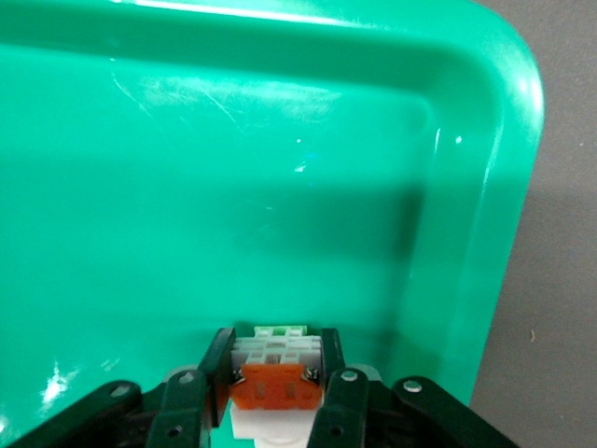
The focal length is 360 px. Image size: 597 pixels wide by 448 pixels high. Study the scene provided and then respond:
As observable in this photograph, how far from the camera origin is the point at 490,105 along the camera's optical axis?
11.3 cm

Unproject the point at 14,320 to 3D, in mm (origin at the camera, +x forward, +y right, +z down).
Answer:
(171, -137, 44)

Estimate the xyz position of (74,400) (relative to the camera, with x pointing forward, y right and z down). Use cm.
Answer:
(18.0, -11.4, 8.7)

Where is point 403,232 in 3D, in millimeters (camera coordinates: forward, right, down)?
(150, 42, 2)

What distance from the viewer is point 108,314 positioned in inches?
6.60

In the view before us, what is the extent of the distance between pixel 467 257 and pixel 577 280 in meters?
0.068

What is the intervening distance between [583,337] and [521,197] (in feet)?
0.294

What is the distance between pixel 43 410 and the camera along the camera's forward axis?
182mm

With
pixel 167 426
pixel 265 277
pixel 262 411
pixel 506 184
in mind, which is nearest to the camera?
pixel 167 426

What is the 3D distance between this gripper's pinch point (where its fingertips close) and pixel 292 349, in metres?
0.025

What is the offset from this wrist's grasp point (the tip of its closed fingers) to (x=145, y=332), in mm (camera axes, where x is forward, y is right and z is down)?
(5, -63, -13)

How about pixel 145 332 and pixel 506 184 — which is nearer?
pixel 506 184

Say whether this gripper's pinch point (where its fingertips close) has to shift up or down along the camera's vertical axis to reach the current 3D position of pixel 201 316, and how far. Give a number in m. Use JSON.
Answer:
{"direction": "up", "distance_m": 0.021}

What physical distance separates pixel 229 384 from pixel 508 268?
12.6cm

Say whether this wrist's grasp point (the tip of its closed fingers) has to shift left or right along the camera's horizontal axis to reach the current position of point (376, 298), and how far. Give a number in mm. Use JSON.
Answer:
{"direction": "right", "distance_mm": 43}

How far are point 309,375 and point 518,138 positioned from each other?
109 millimetres

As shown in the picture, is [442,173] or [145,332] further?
[145,332]

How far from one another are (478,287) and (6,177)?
195 mm

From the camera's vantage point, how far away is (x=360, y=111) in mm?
140

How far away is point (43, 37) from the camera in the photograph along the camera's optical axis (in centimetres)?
13.5

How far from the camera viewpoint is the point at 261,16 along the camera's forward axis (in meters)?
0.113

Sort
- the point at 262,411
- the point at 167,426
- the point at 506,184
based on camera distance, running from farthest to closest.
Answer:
the point at 262,411 > the point at 506,184 > the point at 167,426

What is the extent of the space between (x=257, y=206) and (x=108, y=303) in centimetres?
8.5

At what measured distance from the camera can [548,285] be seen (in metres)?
0.153

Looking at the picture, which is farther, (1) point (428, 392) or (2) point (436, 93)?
(2) point (436, 93)

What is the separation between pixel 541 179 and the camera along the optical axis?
0.143 meters

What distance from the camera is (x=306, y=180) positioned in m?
0.147
